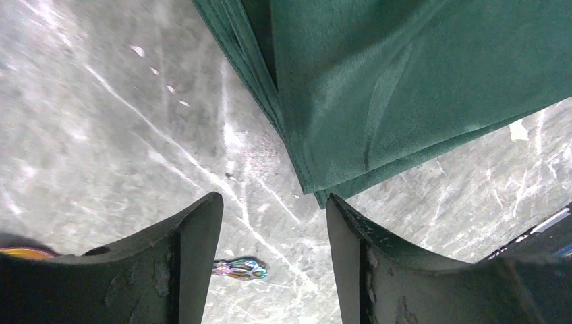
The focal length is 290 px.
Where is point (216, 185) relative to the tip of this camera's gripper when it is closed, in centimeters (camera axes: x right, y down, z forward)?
(-3.6, -0.4, 2.8)

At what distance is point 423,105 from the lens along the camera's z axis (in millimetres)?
165

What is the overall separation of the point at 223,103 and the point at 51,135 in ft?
0.29

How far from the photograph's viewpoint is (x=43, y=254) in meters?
0.18

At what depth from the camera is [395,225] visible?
0.737 ft

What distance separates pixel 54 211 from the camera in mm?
170

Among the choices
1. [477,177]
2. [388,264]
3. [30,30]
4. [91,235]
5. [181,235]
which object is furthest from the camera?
[477,177]

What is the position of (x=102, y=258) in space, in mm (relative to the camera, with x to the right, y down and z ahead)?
(-42, 22, 67)

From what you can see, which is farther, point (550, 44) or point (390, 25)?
point (550, 44)

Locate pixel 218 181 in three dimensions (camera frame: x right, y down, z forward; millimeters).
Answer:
(-40, 10, 176)

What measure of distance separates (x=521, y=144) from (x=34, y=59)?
0.926 feet

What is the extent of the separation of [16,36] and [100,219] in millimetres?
105

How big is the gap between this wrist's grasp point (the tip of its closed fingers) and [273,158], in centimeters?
3.1

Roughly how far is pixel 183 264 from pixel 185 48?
9.4 centimetres

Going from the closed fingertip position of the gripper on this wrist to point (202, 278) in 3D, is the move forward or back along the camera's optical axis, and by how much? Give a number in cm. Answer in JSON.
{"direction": "back", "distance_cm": 3.4}

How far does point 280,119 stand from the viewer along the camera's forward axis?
6.09 inches

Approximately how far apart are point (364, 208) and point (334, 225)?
9.0cm

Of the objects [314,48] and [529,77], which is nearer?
[314,48]

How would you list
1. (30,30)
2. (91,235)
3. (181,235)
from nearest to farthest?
(181,235) < (30,30) < (91,235)

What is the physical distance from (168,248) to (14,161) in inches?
5.05

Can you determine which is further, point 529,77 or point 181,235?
point 529,77

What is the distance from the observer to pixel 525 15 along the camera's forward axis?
146mm

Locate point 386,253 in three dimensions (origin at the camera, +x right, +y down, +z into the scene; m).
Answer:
(0.026, 0.023, 0.074)

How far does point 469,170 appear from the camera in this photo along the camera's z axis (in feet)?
0.67

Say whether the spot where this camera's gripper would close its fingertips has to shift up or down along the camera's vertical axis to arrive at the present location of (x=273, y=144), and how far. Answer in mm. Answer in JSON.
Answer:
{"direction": "up", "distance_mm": 29}

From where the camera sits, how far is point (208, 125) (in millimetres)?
155

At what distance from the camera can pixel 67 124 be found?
0.14m
